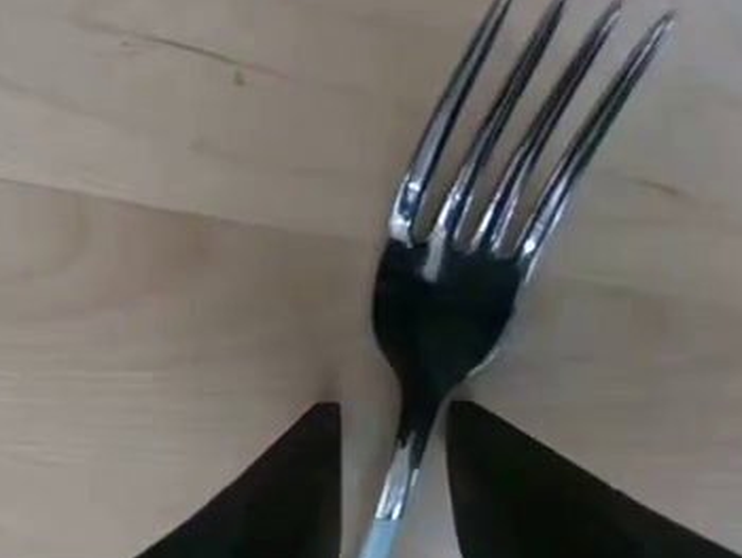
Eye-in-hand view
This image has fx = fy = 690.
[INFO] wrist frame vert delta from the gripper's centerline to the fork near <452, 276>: 25 millimetres up
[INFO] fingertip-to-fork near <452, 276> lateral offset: 8 millimetres to the right
